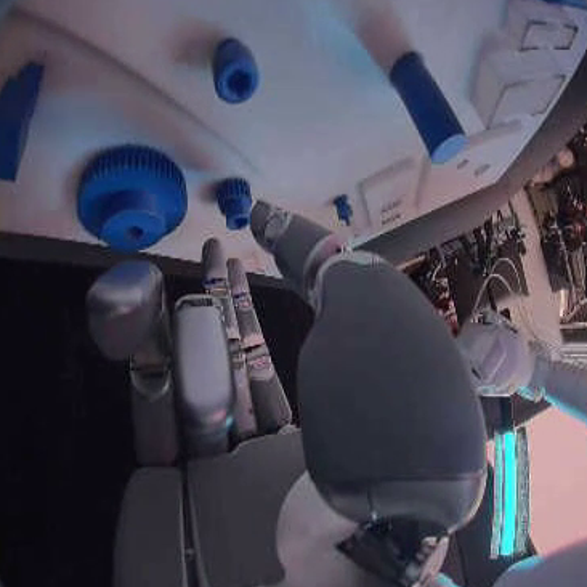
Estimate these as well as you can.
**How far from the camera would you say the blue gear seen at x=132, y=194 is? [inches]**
3.3

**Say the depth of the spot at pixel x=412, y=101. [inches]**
2.7

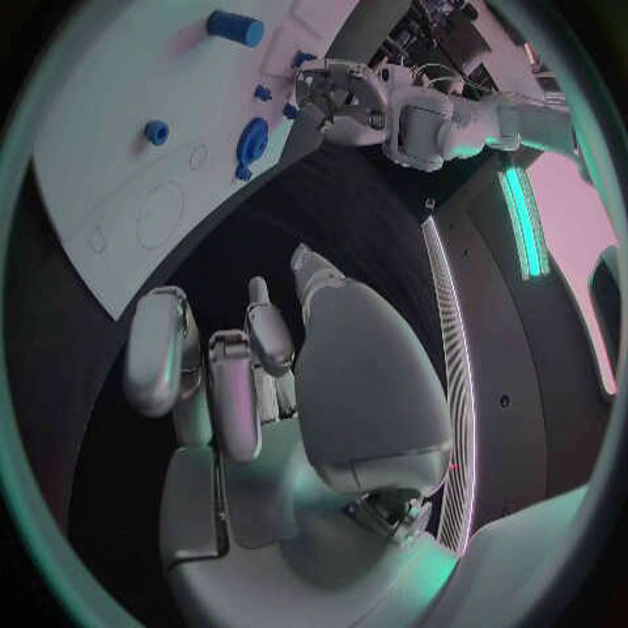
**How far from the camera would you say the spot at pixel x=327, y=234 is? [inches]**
36.6

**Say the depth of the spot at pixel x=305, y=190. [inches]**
37.9

